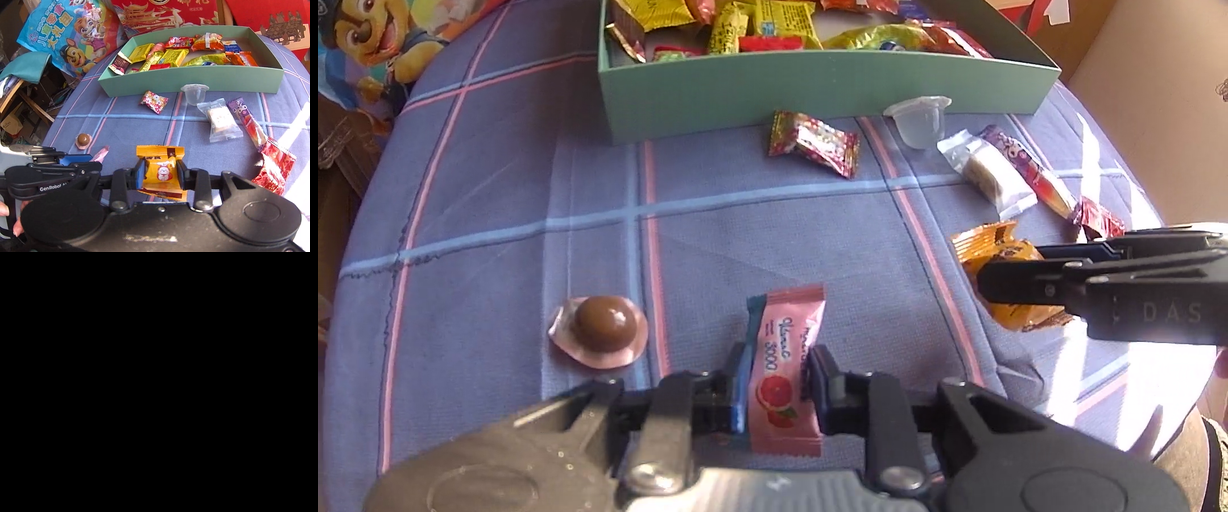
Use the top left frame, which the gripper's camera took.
Q1. Quick one: the yellow rabbit candy located at (162, 170) nearer the lens than the white wrapped cake located at (220, 120)? Reply YES or NO.
A1. YES.

Q2. From this vantage point, how far off is the green box located at (155, 81)? [inches]
A2. 10.4 inches.

Q3. For my depth test, please say which of the spot at pixel (225, 77) and the spot at pixel (231, 64) is the farther object.
A3. The spot at pixel (231, 64).

Q4. Say the depth of the spot at pixel (231, 51). [inches]
A4. 11.4 inches.

Q5. At what distance from the camera does the spot at pixel (154, 121) appear? [inches]
A5. 9.9 inches.

Q6. 10 inches: is the spot at pixel (158, 175) farther than that from the camera? Reply YES or NO.
A6. NO.

Q7. depth from camera for the spot at pixel (209, 119)
[inches]
A7. 8.5 inches.

